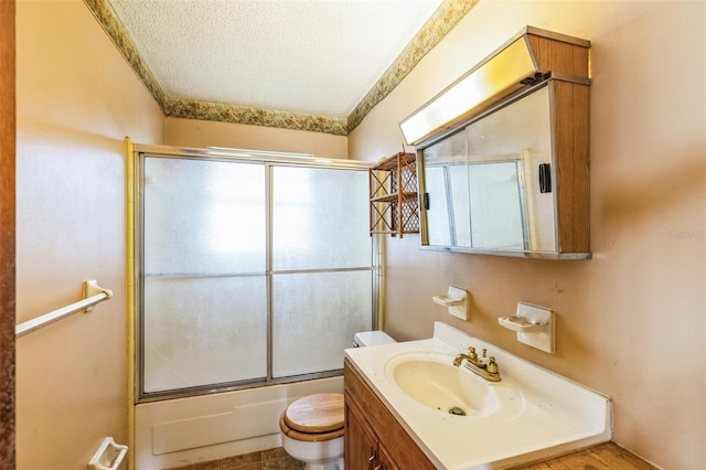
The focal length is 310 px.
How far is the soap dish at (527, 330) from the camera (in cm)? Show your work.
Opposite edges: (497, 319), (555, 341)
Real span ≈ 19.2 cm
Span in the image = √((555 − 497)² + (341 − 319)²) = 62 px
Depth = focal length × real span ÷ span in the image = 310 × 19.2 ÷ 62 = 96.0 cm
